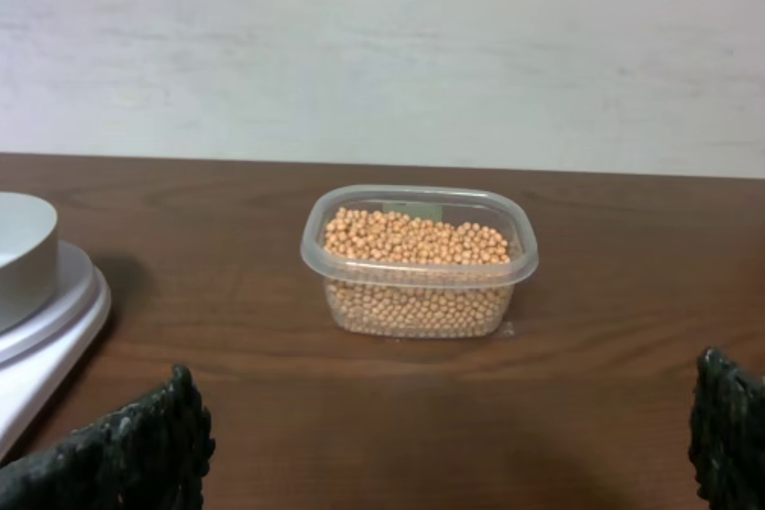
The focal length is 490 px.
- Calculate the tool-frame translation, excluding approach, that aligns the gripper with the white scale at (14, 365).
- left 0.240 m, down 0.108 m
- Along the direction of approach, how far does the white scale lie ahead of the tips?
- 0.147 m
